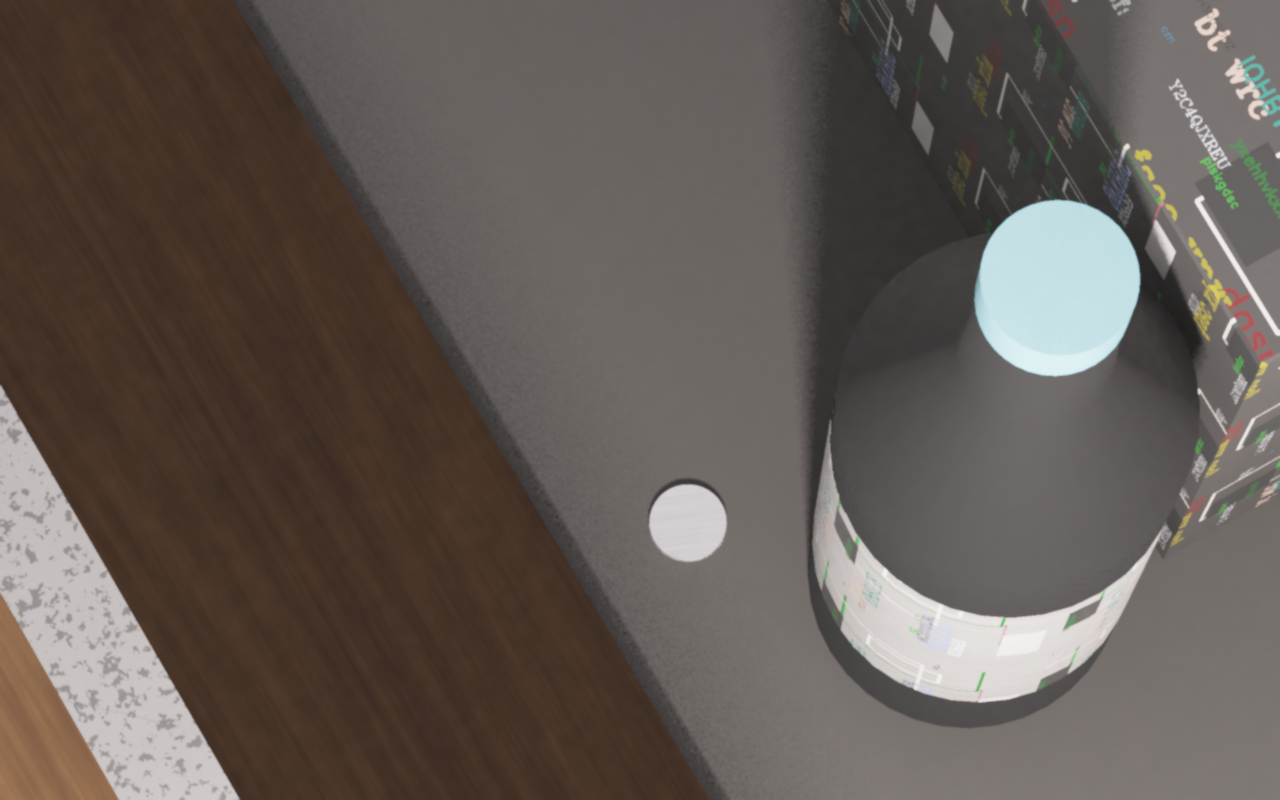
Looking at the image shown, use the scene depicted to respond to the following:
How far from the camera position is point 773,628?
4.358 feet

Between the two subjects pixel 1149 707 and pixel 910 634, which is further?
pixel 1149 707

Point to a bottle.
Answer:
(999,468)

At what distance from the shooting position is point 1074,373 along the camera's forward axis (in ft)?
3.463

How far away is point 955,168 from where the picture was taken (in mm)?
1319

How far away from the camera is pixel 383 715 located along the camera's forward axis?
2.037 metres

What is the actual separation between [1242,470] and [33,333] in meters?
0.889

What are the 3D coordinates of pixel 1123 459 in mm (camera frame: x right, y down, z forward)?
(98, 12, 1118)

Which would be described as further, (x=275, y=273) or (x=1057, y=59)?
(x=275, y=273)

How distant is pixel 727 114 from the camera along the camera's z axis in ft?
4.449

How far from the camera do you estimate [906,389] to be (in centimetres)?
112.0

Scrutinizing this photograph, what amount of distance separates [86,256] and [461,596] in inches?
7.57

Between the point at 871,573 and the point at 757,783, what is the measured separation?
0.138m

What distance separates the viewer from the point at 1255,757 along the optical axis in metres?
1.322

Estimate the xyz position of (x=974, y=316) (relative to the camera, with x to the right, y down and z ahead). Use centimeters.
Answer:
(6.4, -1.6, 106.3)

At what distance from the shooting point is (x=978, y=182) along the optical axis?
130.1cm

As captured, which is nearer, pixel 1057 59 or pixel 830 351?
pixel 1057 59

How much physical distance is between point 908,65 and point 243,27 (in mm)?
818
